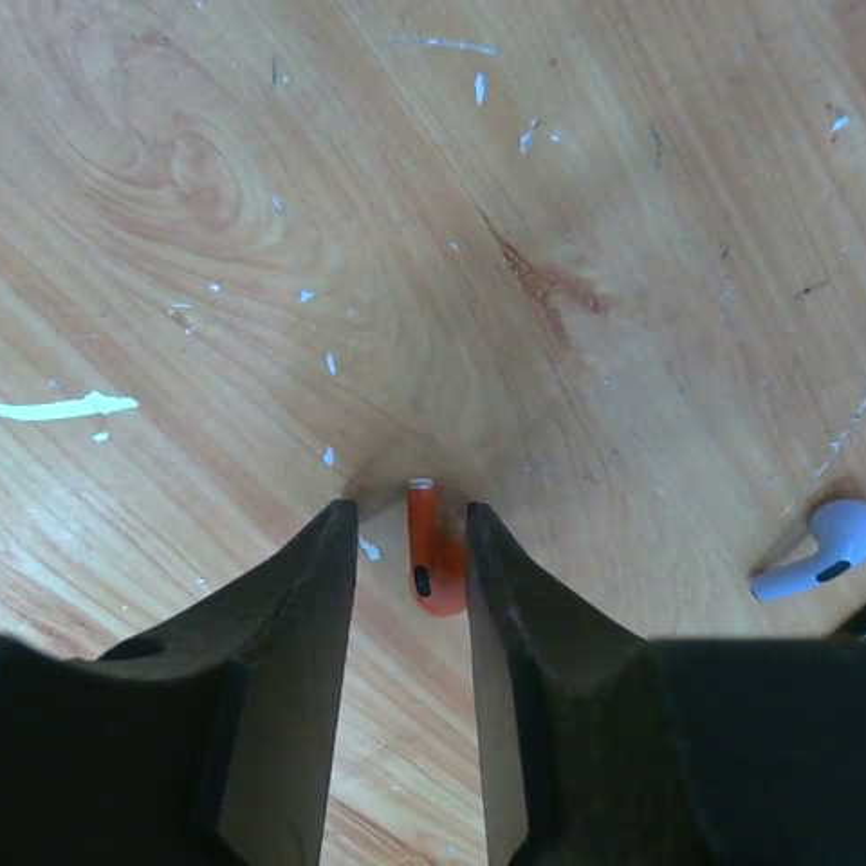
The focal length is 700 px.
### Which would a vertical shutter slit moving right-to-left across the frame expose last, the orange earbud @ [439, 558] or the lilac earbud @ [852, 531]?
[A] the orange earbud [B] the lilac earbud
A

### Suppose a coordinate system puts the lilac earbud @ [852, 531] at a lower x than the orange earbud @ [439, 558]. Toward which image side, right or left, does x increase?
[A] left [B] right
A

